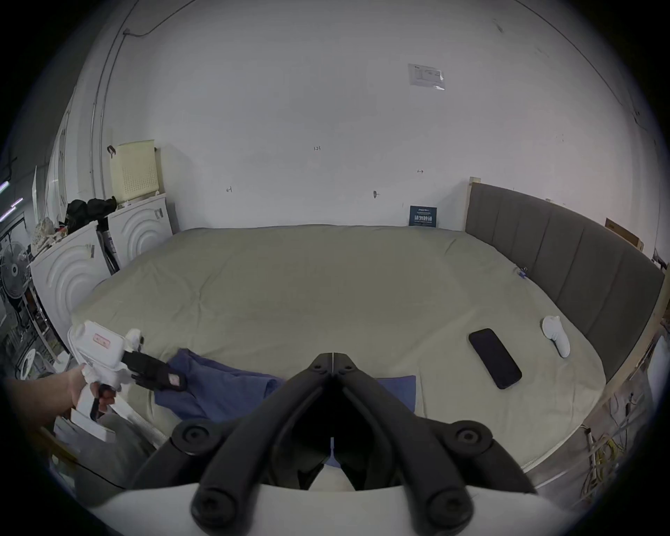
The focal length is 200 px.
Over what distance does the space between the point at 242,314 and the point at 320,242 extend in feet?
1.698

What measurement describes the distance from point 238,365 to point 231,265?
469 mm

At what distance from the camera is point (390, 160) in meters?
1.027

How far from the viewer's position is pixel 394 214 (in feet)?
3.842

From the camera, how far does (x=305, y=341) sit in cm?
38.9

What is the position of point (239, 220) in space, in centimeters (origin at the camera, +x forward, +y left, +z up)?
(129.5, 68.4, 34.8)

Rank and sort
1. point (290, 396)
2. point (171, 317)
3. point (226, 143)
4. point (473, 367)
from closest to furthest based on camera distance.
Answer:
point (290, 396) < point (473, 367) < point (171, 317) < point (226, 143)

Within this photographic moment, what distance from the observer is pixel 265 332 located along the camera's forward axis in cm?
40.9

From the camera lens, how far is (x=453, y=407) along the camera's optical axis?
0.787 feet

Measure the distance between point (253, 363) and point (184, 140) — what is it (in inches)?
66.96

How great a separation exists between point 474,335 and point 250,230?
1.212 metres

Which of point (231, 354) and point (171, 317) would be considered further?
point (171, 317)

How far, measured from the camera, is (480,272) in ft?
1.864

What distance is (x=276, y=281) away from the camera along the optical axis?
59.2 centimetres

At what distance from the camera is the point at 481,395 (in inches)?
9.59

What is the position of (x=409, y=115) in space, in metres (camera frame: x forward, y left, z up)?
(0.877, -0.435, 0.891)

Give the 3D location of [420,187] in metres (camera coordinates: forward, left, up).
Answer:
(1.074, -0.518, 0.490)

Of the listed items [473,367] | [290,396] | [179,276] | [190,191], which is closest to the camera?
[290,396]

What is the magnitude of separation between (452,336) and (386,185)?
3.189ft

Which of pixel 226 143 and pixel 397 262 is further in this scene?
pixel 226 143

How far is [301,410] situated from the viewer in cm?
6.2

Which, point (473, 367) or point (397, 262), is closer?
point (473, 367)

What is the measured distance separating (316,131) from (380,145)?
0.388 m
